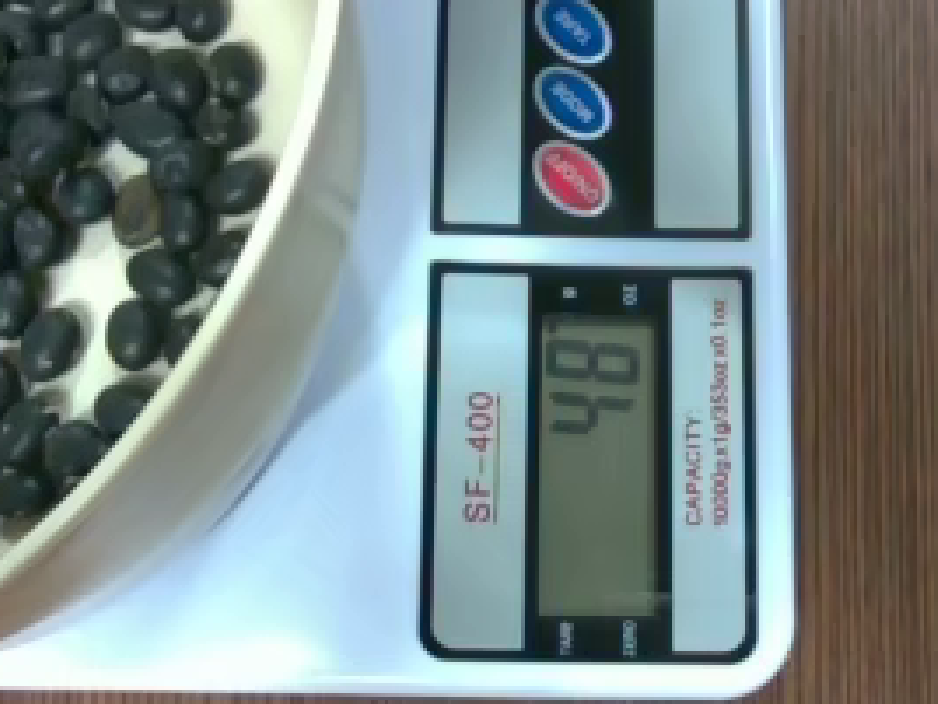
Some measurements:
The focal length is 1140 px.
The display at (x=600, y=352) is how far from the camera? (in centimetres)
The depth is 19.6 centimetres.
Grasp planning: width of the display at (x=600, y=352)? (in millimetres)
Just about 20 millimetres.
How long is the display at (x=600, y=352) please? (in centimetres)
close to 5.2 centimetres
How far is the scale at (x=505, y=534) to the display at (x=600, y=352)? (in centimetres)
Roughly 3.5 centimetres in a straight line.
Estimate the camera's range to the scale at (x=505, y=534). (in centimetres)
19.1 centimetres or so.
